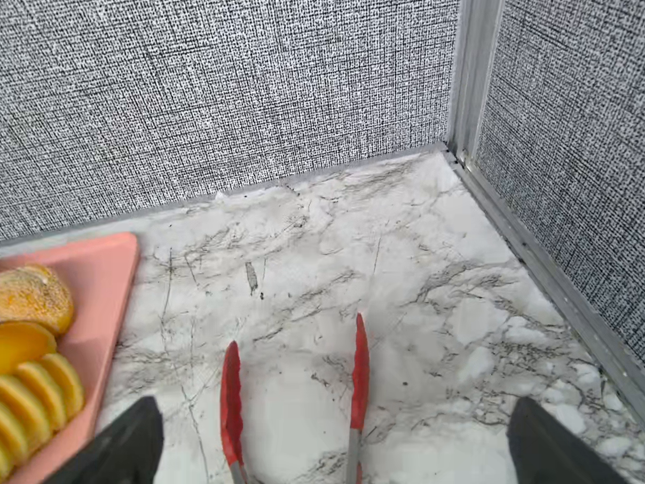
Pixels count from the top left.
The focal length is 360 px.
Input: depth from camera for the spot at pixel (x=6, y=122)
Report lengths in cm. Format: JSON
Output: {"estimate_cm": 44.6}
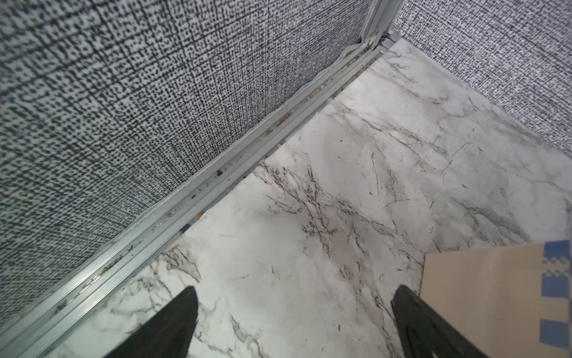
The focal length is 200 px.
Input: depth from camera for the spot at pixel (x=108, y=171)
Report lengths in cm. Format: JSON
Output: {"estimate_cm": 16.7}
